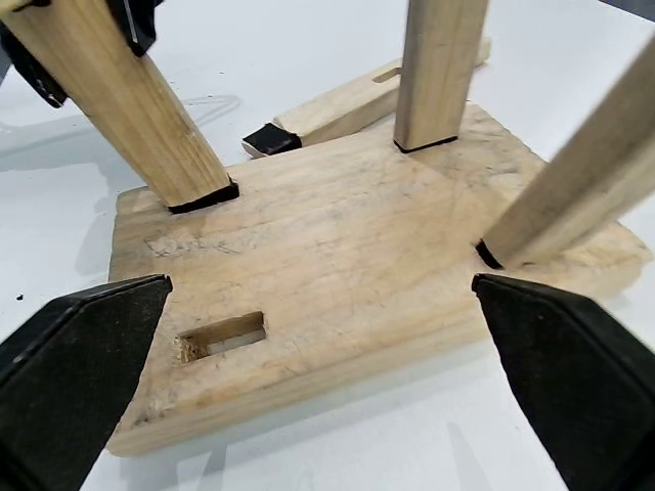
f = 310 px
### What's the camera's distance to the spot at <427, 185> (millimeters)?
169 millimetres

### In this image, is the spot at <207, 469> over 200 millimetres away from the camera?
no

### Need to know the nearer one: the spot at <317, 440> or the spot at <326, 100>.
the spot at <317, 440>

